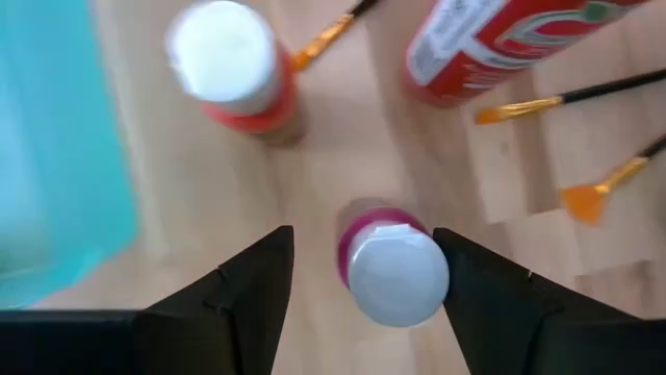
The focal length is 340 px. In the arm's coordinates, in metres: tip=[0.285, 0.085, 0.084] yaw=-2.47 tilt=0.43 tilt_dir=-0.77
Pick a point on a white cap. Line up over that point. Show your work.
White cap: at (399, 266)
Spot straight below the gripper: (366, 249)
Error right in the image ≈ 0.008 m
Error up in the image ≈ -0.003 m
Image right, in the arm's axes = (cos(yaw), sin(yaw)) = (cos(-2.47), sin(-2.47)) = (-0.783, -0.622)
Image up, in the arm's axes = (-sin(yaw), cos(yaw)) = (0.622, -0.783)
Move = error right × image right + error up × image up = 0.008 × (-0.783, -0.622) + (-0.003) × (0.622, -0.783) = (-0.008, -0.003) m
New position = tip + move = (0.285, 0.085) + (-0.008, -0.003) = (0.277, 0.082) m
Distance to move = √((-0.008)² + (-0.003)²) = 0.009 m
Lined up already (within 0.02 m)? 0.009 < 0.02, so yes
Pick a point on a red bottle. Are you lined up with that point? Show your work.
Red bottle: at (482, 40)
Spot straight below the gripper: (366, 249)
Error right in the image ≈ 0.037 m
Error up in the image ≈ 0.068 m
Image right, in the arm's axes = (cos(yaw), sin(yaw)) = (cos(-2.47), sin(-2.47)) = (-0.783, -0.622)
Image up, in the arm's axes = (-sin(yaw), cos(yaw)) = (0.622, -0.783)
Move = error right × image right + error up × image up = 0.037 × (-0.783, -0.622) + 0.068 × (0.622, -0.783) = (0.013, -0.076) m
New position = tip + move = (0.285, 0.085) + (0.013, -0.076) = (0.298, 0.009) m
Distance to move = √(0.013² + (-0.076)²) = 0.077 m
Lined up (within 0.02 m)? 0.077 ≥ 0.02, so no
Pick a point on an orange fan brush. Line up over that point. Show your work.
Orange fan brush: at (586, 197)
Spot straight below the gripper: (366, 249)
Error right in the image ≈ 0.126 m
Error up in the image ≈ 0.021 m
Image right, in the arm's axes = (cos(yaw), sin(yaw)) = (cos(-2.47), sin(-2.47)) = (-0.783, -0.622)
Image up, in the arm's axes = (-sin(yaw), cos(yaw)) = (0.622, -0.783)
Move = error right × image right + error up × image up = 0.126 × (-0.783, -0.622) + 0.021 × (0.622, -0.783) = (-0.086, -0.095) m
New position = tip + move = (0.285, 0.085) + (-0.086, -0.095) = (0.199, -0.010) m
Distance to move = √((-0.086)² + (-0.095)²) = 0.128 m
Lined up already (within 0.02 m)? 0.128 ≥ 0.02, so no
